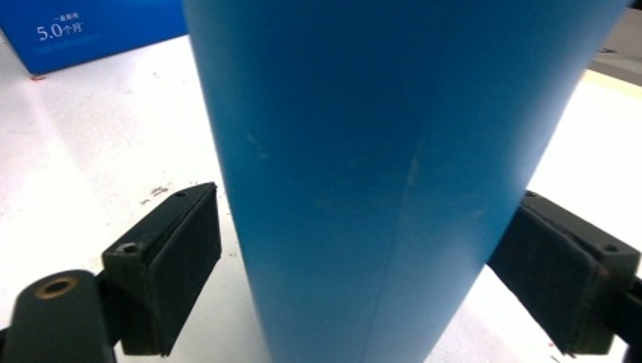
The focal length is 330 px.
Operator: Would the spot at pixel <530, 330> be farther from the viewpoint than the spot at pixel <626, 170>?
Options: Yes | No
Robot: No
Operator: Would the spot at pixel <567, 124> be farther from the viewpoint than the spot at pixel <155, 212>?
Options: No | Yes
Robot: Yes
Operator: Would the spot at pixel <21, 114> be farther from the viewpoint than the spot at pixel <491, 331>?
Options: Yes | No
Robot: Yes
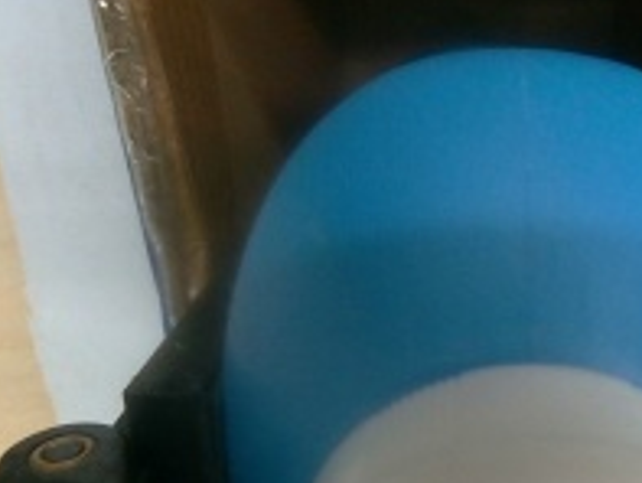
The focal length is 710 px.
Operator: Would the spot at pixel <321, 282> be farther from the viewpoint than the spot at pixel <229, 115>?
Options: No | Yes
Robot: No
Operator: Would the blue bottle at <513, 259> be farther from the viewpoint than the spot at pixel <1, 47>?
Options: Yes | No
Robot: No
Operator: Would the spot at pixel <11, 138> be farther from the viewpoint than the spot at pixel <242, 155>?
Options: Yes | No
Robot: Yes
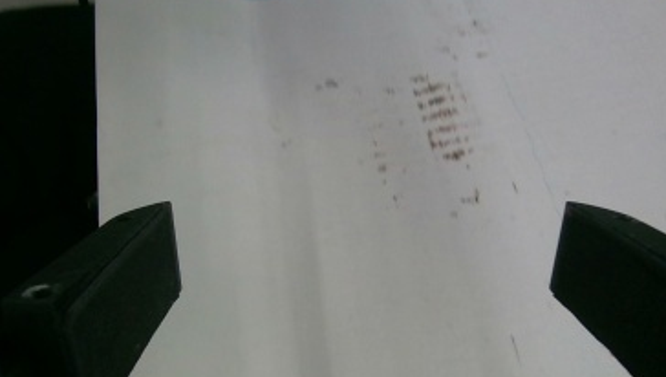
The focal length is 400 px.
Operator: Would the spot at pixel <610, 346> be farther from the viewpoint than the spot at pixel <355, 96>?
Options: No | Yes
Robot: No
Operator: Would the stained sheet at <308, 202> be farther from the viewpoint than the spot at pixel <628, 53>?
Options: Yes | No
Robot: No
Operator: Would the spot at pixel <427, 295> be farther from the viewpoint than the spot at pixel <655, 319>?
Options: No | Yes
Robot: Yes
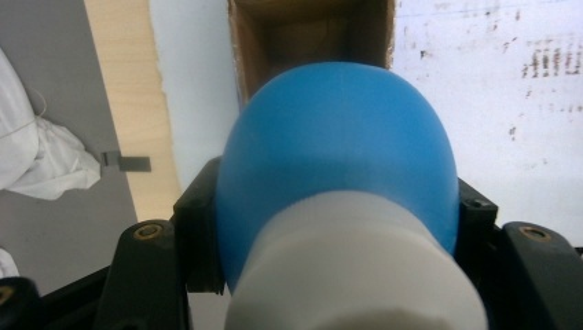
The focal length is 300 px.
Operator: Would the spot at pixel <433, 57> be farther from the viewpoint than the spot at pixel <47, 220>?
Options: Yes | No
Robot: No
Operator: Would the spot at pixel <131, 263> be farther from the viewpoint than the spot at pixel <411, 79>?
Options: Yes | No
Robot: No
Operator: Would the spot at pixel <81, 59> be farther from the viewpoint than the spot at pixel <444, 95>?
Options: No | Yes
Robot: Yes
